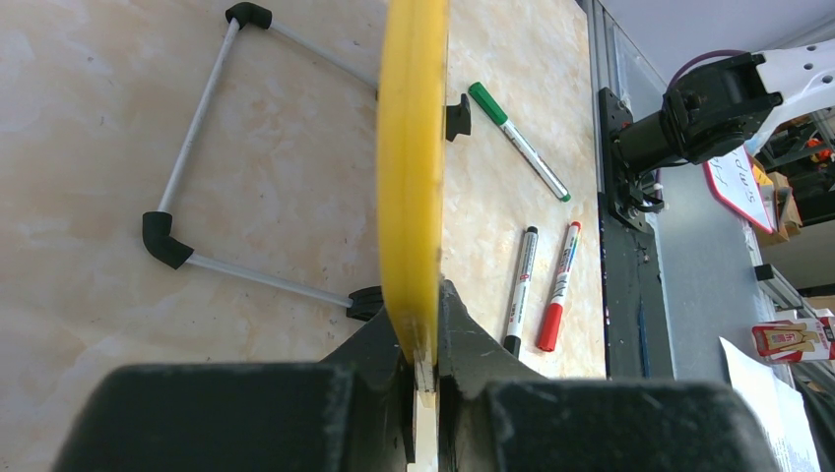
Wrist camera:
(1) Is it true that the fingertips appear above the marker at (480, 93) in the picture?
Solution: No.
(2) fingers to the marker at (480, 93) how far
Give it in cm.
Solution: About 25.9 centimeters.
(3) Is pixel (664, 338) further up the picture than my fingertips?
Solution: No.
